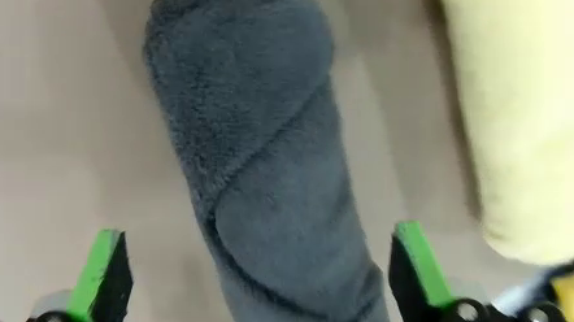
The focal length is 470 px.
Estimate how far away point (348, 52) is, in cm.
24.9
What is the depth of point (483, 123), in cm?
23.5
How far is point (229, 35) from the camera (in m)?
0.164
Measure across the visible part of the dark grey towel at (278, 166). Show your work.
Actual size ≈ 6.7 cm
Endpoints: (191, 196), (344, 145)
Apparent size = √((344 − 191)² + (196 − 145)²) = 161 px
